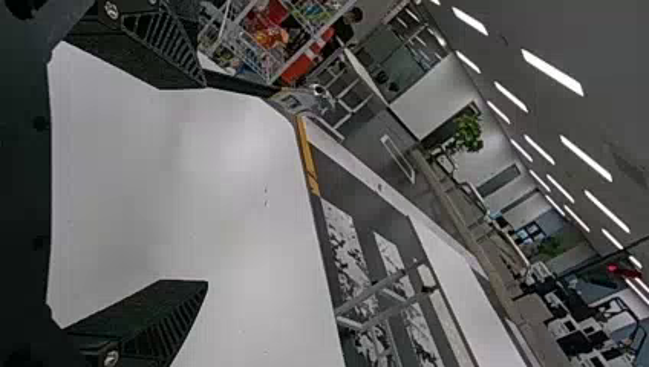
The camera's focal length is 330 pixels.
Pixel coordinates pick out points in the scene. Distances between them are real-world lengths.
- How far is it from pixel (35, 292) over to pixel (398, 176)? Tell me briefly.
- 5.56 m
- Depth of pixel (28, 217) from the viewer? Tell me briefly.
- That's 0.09 m.
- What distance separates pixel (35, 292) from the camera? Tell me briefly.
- I'd say 0.09 m.
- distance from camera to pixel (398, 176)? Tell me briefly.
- The depth is 5.51 m.
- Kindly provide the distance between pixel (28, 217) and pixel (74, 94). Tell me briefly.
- Somewhere around 0.47 m.
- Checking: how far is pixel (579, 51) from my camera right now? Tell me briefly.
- The camera is 3.81 m from pixel (579, 51).
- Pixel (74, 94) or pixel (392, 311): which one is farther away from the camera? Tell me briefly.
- Pixel (392, 311) lies farther out.
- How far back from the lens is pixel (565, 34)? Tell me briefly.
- The camera is 3.82 m from pixel (565, 34).
